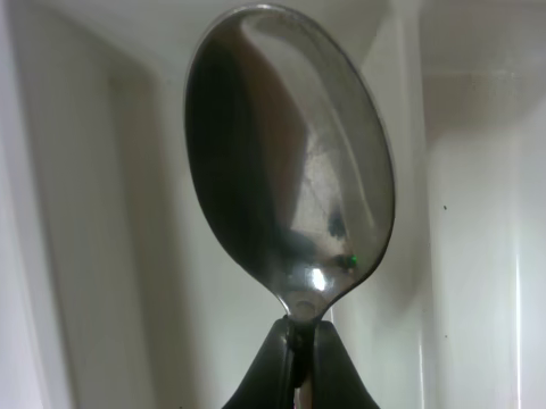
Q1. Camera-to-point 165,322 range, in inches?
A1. 5.8

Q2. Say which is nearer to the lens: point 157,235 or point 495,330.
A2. point 157,235

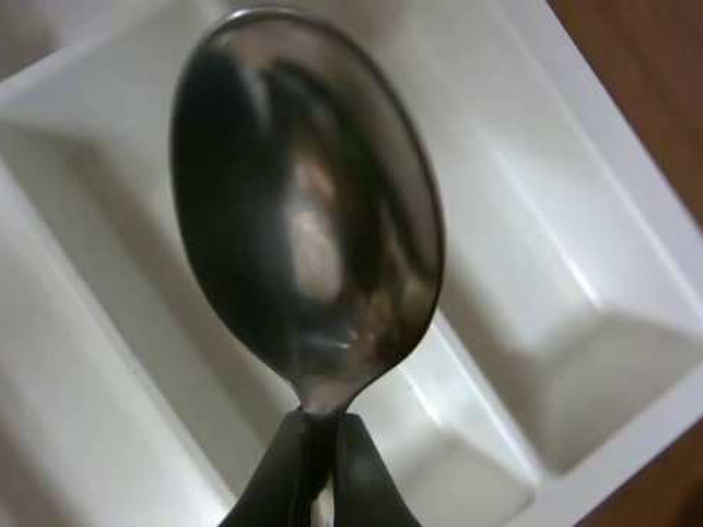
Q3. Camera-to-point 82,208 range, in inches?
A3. 8.1

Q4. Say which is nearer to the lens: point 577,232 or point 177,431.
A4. point 177,431

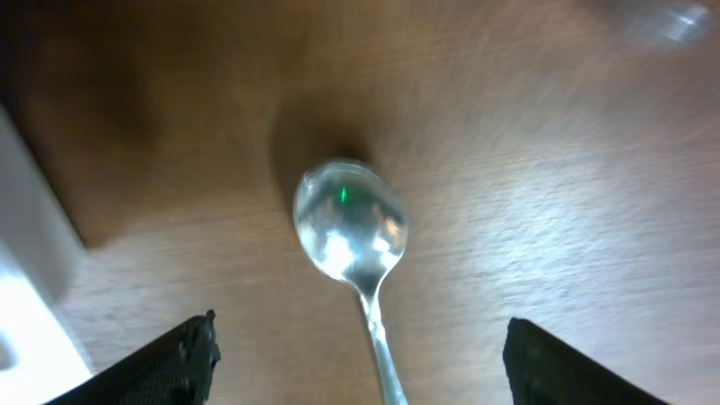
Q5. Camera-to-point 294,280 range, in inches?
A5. 6.4

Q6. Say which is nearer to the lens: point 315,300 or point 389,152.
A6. point 389,152

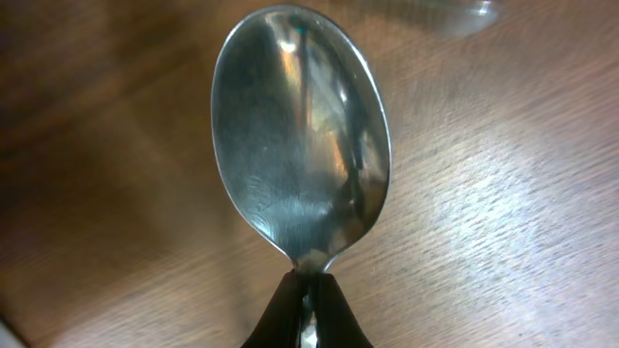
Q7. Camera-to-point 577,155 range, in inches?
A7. 5.4

